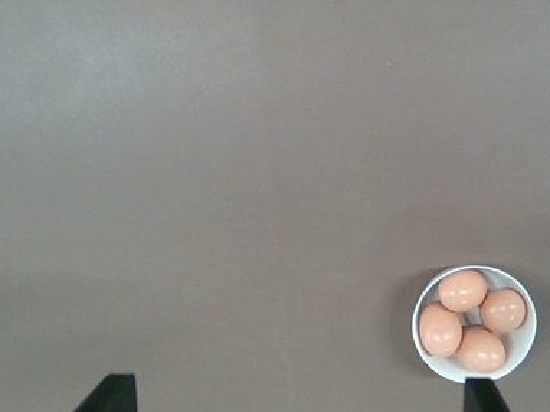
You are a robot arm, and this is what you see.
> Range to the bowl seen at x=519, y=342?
0.544 metres
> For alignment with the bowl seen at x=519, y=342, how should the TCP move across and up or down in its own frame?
0.188 metres to the right, then 0.136 metres down
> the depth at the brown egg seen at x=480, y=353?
0.521 metres
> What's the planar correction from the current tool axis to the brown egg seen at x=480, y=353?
0.144 metres to the right, then 0.137 metres down
